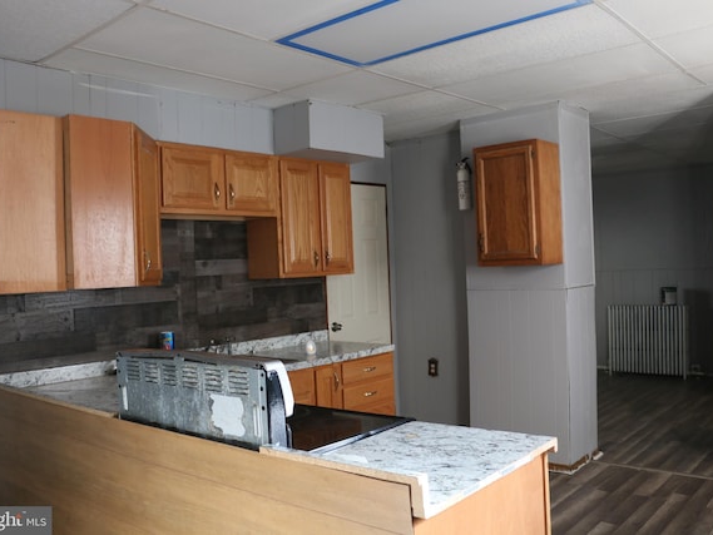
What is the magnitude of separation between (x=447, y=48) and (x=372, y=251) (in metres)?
2.50

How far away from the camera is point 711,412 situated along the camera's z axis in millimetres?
5848

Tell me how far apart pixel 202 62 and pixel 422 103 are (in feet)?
5.05

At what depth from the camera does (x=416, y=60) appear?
3375 millimetres

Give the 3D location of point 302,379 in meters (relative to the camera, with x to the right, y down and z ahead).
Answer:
(-0.31, 0.65, 3.93)

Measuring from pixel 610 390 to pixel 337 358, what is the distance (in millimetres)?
4119

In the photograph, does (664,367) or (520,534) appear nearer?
(520,534)

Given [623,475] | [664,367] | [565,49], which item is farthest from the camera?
[664,367]

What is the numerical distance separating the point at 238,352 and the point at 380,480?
9.30ft

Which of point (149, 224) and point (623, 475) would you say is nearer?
point (149, 224)

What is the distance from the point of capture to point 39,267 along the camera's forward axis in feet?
9.88

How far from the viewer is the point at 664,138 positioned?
19.0 ft

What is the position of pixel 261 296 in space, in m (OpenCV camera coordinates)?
(-0.64, 0.19, 4.57)

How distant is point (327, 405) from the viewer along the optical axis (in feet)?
13.4

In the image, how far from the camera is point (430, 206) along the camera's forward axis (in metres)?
5.38

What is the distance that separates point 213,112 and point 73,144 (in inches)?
42.0

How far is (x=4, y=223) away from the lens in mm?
2904

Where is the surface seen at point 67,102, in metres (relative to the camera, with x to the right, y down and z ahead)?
(-1.42, -0.81, 3.33)

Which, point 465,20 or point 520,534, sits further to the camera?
point 465,20

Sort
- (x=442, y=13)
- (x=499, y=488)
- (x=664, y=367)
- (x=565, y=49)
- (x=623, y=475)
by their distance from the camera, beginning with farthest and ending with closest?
(x=664, y=367) → (x=623, y=475) → (x=565, y=49) → (x=442, y=13) → (x=499, y=488)

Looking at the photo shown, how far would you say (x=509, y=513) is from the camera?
6.31 ft

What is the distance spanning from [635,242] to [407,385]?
157 inches

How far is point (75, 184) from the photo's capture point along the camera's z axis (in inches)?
120
